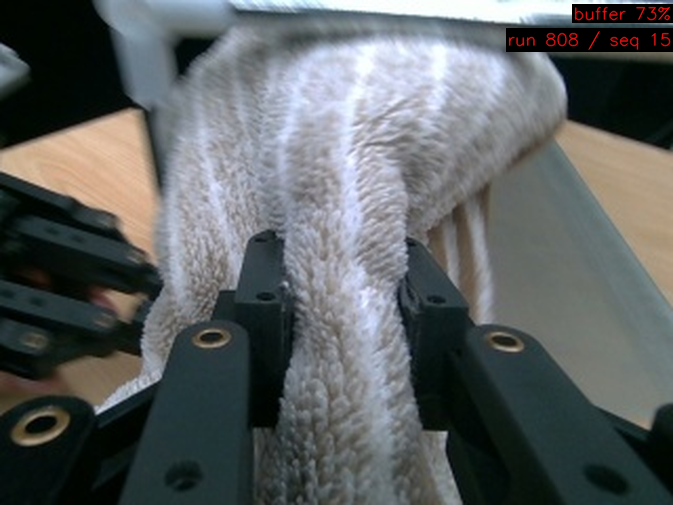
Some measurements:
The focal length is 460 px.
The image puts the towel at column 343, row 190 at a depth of 3.5 inches.
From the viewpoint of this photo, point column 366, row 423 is 2.8 inches away.
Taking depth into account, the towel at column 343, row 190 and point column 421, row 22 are 1.6 inches apart.
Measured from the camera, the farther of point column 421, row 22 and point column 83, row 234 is point column 83, row 234.
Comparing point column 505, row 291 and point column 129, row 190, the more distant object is point column 129, row 190.
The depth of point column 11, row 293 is 5.8 inches.
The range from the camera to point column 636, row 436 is 2.6 inches.
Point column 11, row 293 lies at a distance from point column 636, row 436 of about 6.8 inches.
